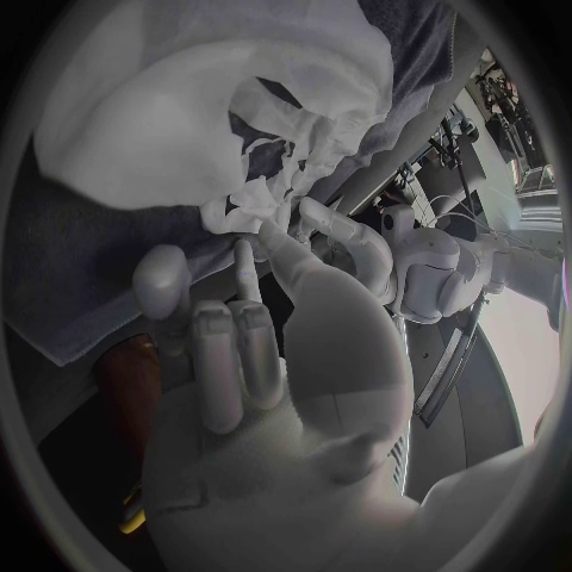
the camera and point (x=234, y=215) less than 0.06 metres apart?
Nope.
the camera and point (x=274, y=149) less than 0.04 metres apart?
Nope.
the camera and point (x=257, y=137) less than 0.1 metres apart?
Yep.
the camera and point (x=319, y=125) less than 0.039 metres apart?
Nope.
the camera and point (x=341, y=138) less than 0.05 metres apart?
Nope.
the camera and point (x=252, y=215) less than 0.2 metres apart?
Yep.
